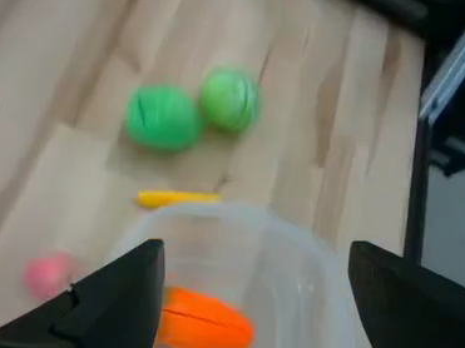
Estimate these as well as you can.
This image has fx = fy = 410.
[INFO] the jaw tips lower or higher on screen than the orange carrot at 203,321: higher
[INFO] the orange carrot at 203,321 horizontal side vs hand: left
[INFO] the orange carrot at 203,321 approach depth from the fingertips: 0.113 m
